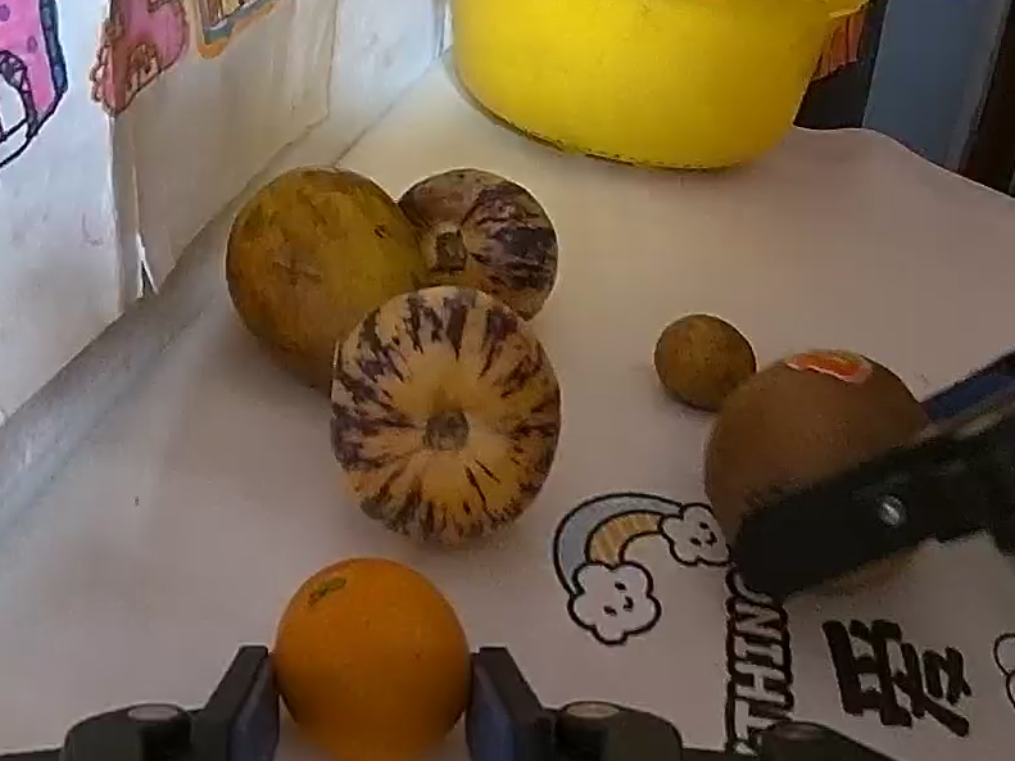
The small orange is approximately 3.3 centimetres in width.
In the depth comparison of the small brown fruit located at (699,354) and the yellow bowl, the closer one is the small brown fruit.
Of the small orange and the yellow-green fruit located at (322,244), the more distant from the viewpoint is the yellow-green fruit.
